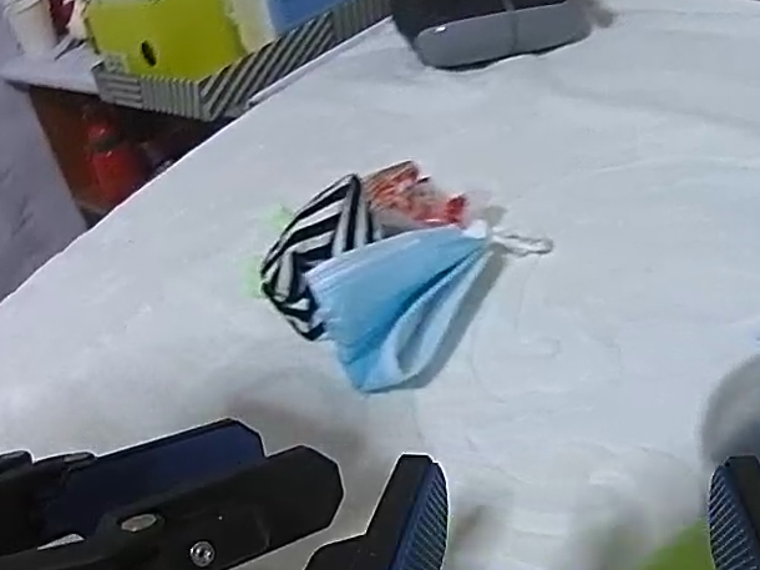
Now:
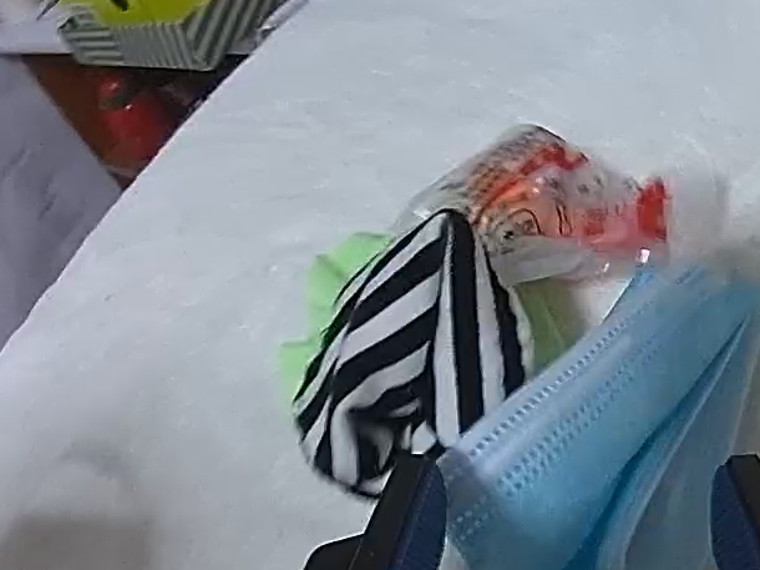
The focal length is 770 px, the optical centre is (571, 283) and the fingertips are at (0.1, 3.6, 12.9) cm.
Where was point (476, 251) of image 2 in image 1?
[359, 195]
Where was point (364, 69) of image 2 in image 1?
[316, 133]
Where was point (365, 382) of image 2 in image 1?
[299, 243]
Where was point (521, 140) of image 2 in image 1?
[398, 167]
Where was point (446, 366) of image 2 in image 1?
[339, 244]
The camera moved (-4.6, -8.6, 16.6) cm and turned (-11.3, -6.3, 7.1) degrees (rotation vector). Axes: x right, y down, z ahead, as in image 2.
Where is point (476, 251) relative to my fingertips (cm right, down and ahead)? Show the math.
Same point in image 1: (359, 195)
Lens distortion: small
Corrected for the turn = (359, 195) rotated by (11.3, 6.3, -7.1) degrees = (423, 63)
Disparity in y = 63 - 251 = -188 px
Pixels from centre = 63 - 283 = -220 px
Depth = (focal length · move down - pixels from centre · move ahead) / disparity = (770 · (-8.6) - (-220) · 16.6) / (-188) = (-6622 - (-3652)) / (-188) = -2970 / (-188) = 15.8 cm
Right of the camera = (x - centre x) · depth / focal length = (476 - 571) · 15.8 / 770 = -1.9 cm
Down from the camera = (y - centre y) · depth / focal length = (251 - 283) · 15.8 / 770 = -0.7 cm
From the fingertips = (right, down, depth) - fingertips = (-1.9, -0.7, 15.8) - (0.1, 3.6, 12.9) = (-2.0, -4.3, 2.9) cm
Between the fingers? no
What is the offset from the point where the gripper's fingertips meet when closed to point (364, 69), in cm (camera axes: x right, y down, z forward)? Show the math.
Same point in image 1: (316, 133)
Lens distortion: large, but it mostly cancels out here
Corrected for the turn = (316, 133) rotated by (11.3, 6.3, -7.1) degrees = (369, 4)
Disparity in y = 4 - 69 = -65 px
Pixels from centre = 4 - 283 = -279 px
Depth = (focal length · move down - pixels from centre · move ahead) / disparity = (770 · (-8.6) - (-279) · 16.6) / (-65) = (-6622 - (-4631.4)) / (-65) = -1990.6 / (-65) = 30.6 cm
Right of the camera ≈ -8.7 cm
Down from the camera ≈ -9.0 cm
From the fingertips = (right, down, depth) - fingertips = (-8.7, -9.0, 30.6) - (0.1, 3.6, 12.9) = (-8.8, -12.6, 17.7) cm
Between the fingers? no
